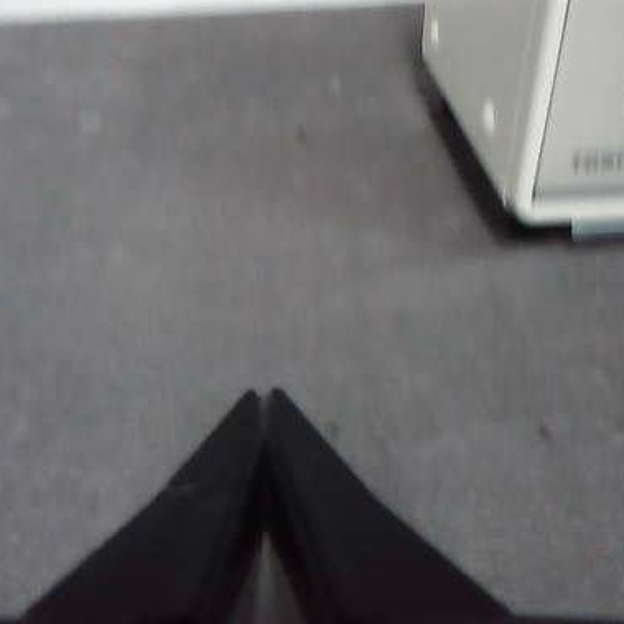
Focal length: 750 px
Query: Along the gripper's pointing direction, would the oven at (600, 32) lie beyond a 9 cm advance? Answer yes or no.
Result: Yes
Query: Where's the oven at (600, 32) relative to the claw, left or right?
Result: Right
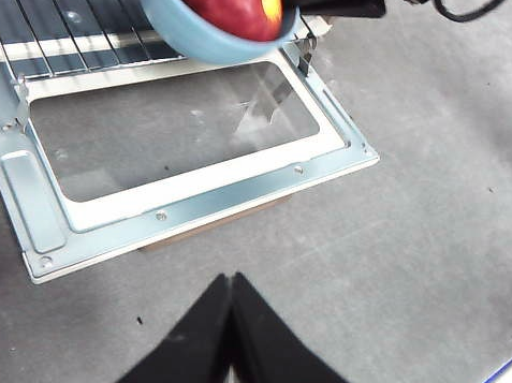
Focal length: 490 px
Query: Along the gripper's pointing direction, would the bowl at (167, 10) lie beyond a 50 cm advance? Answer yes or no.
Result: No
Query: Where's the bowl at (167, 10) relative to the claw, left or right?
Result: Left
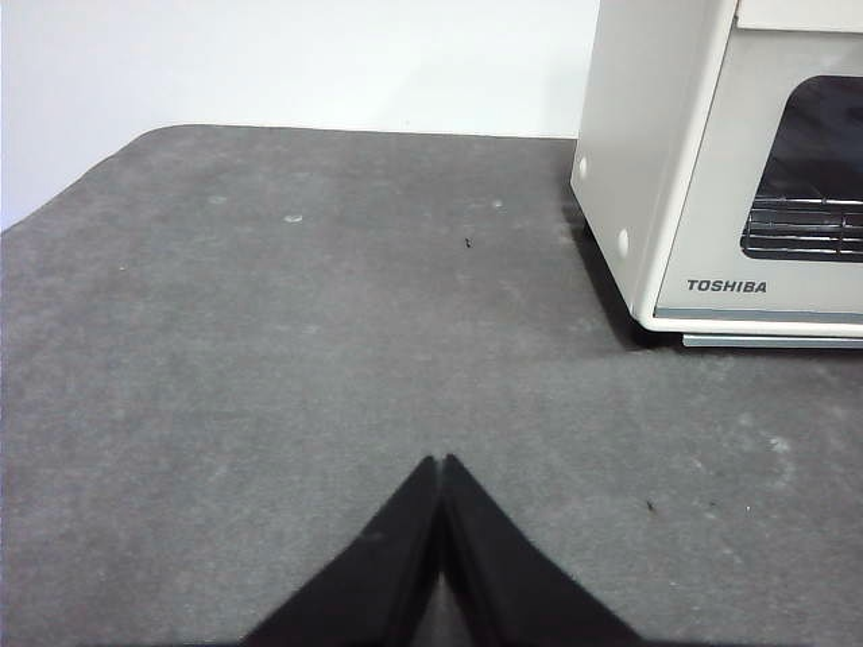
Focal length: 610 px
Query: Along the gripper's pointing direction, would the oven at (700, 175) lie beyond a 10 cm advance? Answer yes or no.
Result: Yes
Query: Where's the oven at (700, 175) relative to the claw, left or right?
Result: Right
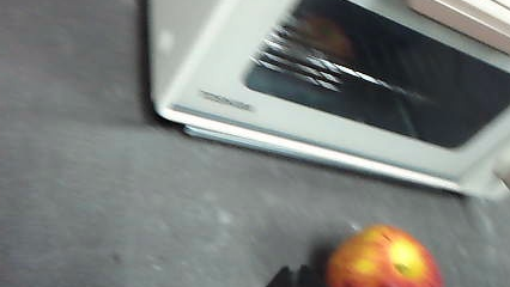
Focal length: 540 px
Query: Along the gripper's pointing direction, would the apple at (383, 279) lie beyond a 41 cm advance? Answer yes or no.
Result: No
Query: Where's the apple at (383, 279) relative to the claw, left or right?
Result: Right
